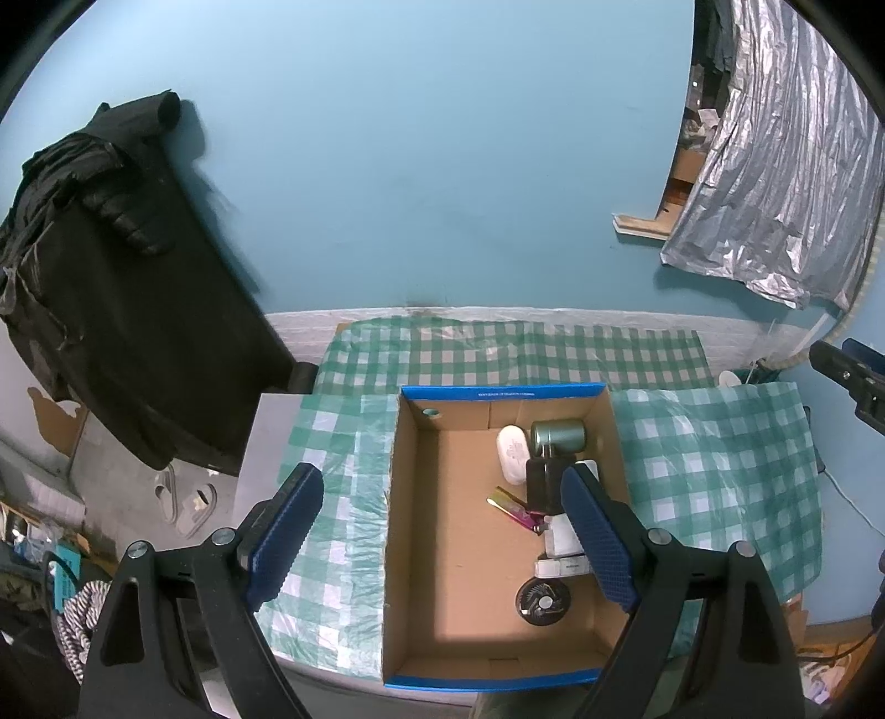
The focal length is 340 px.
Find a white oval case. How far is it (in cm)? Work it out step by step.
Location: (512, 449)
Endpoints: (507, 425), (520, 485)
Span in the image = √((520 - 507)² + (485 - 425)²) = 61 px
True span ≈ 7.3 cm
Depth = focal length · true span / span in the image = 340 · 7.3 / 61 = 40.7 cm
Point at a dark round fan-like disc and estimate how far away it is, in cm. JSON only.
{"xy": [543, 602], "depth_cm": 28.3}
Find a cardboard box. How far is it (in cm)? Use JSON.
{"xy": [487, 553], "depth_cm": 34.3}
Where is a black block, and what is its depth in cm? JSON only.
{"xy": [541, 485], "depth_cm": 34.0}
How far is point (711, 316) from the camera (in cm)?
79.4
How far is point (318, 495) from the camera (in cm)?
10.1
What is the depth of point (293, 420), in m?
0.458
